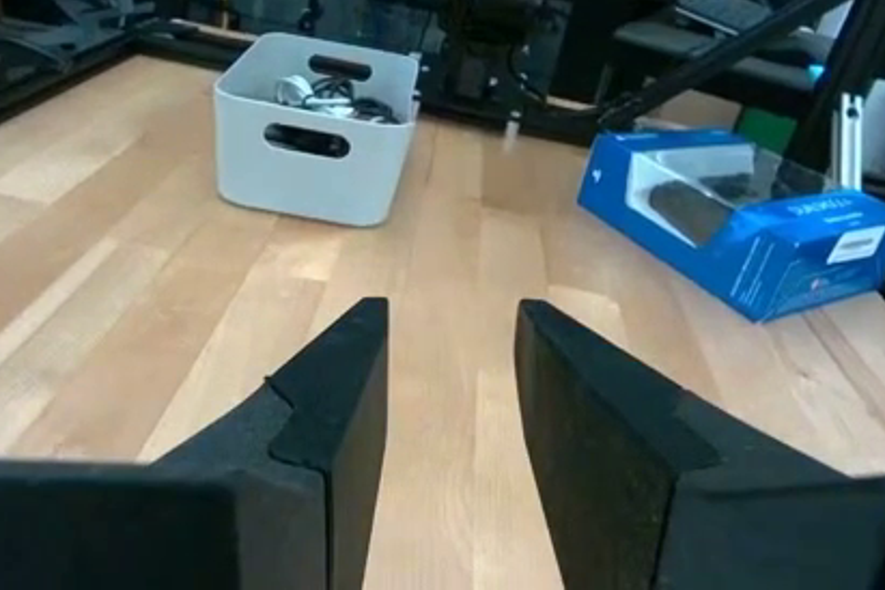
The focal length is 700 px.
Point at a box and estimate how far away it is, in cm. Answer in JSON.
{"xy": [787, 244], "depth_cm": 45.5}
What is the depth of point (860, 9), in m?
0.656
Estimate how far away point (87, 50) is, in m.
0.675
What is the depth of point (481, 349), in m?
0.393
